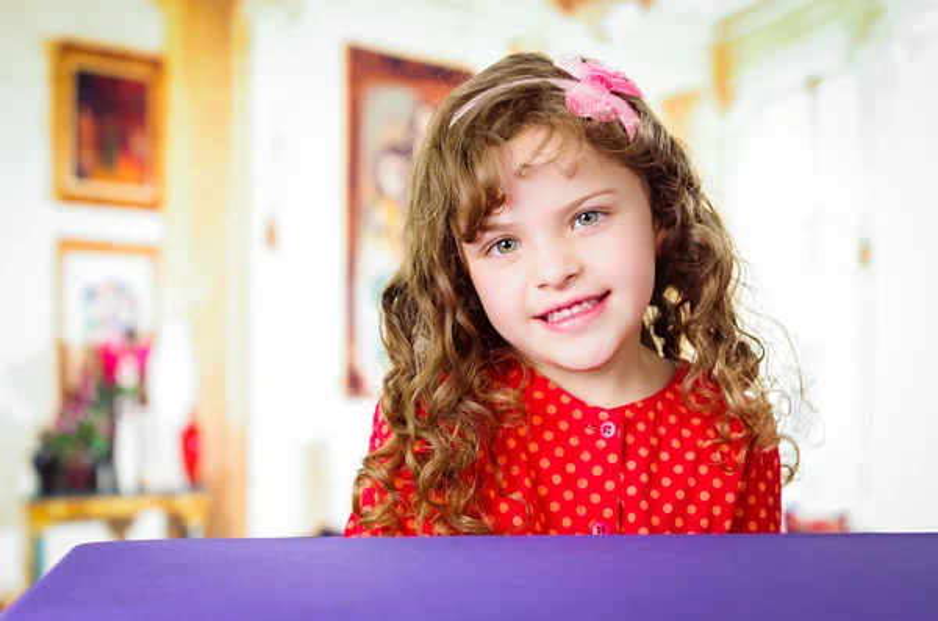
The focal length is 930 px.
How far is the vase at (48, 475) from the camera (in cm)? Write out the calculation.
Endpoints: (42, 448), (50, 496)
Physical size ≈ 21.0 cm
Apparent size = √((50 - 42)² + (496 - 448)²) = 49 px
Depth = focal length × physical size / apparent size = 930 × 21.0 / 49 = 398.6 cm
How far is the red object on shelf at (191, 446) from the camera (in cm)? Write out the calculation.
Endpoints: (192, 414), (196, 487)
Physical size ≈ 33.8 cm
Apparent size = √((196 - 192)² + (487 - 414)²) = 73 px
Depth = focal length × physical size / apparent size = 930 × 33.8 / 73 = 430.6 cm
